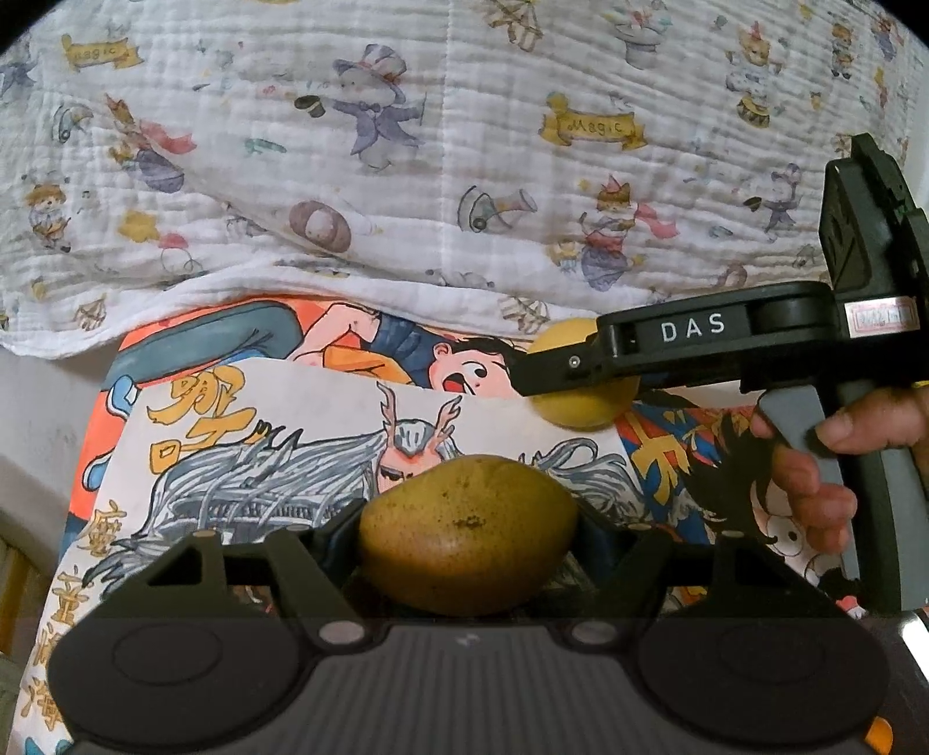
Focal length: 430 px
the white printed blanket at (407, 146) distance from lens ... 205 mm
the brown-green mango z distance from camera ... 114 mm
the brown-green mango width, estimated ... 65 mm
